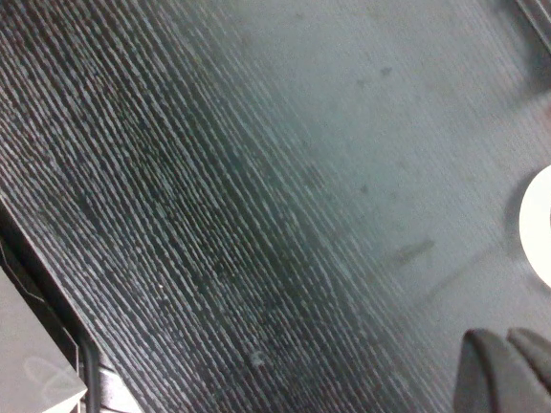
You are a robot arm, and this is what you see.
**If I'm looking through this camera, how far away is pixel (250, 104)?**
34.3 centimetres

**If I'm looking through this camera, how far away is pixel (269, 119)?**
34.5 centimetres

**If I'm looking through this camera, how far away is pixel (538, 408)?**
8.6 centimetres

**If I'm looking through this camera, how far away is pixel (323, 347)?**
34.0 centimetres

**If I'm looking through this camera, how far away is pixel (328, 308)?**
34.3 centimetres

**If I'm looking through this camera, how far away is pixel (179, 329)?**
31.6 centimetres

